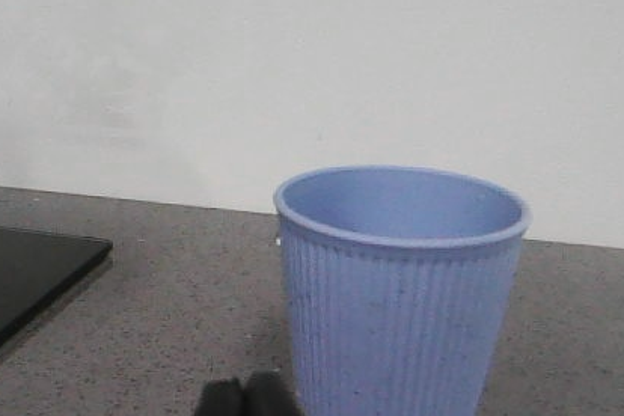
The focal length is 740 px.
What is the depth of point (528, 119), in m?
0.488
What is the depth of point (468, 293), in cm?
21.5
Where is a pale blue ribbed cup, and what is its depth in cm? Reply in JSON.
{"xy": [400, 255], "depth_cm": 20.7}
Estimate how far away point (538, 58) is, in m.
0.475
